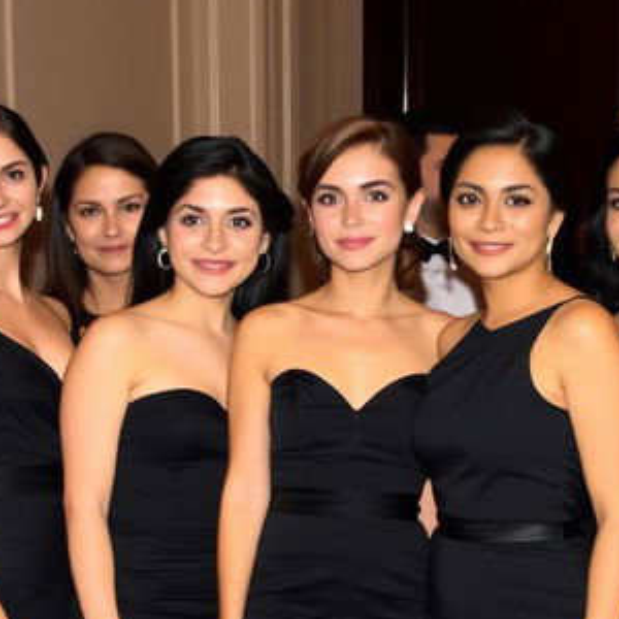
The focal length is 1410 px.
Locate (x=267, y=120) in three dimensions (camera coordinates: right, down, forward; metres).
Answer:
(-0.21, -0.93, 6.97)

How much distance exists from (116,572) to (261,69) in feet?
15.1

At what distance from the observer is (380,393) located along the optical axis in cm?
262

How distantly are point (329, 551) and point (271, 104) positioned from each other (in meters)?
4.66

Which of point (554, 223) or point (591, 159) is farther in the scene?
point (591, 159)

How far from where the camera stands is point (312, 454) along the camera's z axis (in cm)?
261

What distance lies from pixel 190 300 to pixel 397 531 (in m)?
0.62

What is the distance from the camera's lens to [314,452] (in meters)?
2.61

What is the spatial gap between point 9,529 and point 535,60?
21.2ft

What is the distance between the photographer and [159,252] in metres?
2.91

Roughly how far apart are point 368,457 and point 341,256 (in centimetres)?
39

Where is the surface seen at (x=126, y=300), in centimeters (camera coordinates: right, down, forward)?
(-45, -2, 346)

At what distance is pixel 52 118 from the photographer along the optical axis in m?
6.28

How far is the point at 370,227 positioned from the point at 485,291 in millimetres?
262

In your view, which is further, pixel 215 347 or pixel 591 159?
pixel 591 159

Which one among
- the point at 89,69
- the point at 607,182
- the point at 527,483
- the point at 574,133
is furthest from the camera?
the point at 574,133

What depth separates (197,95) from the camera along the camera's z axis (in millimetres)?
7039

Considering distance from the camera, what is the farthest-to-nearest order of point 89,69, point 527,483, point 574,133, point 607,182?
point 574,133 > point 89,69 > point 607,182 > point 527,483

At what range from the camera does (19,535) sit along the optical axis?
8.78 feet

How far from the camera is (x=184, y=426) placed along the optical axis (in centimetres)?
266

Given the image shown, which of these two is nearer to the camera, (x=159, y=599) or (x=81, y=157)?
(x=159, y=599)

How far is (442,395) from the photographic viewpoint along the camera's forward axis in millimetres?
2523

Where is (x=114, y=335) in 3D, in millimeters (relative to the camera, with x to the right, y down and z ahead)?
(-364, 48, 2646)
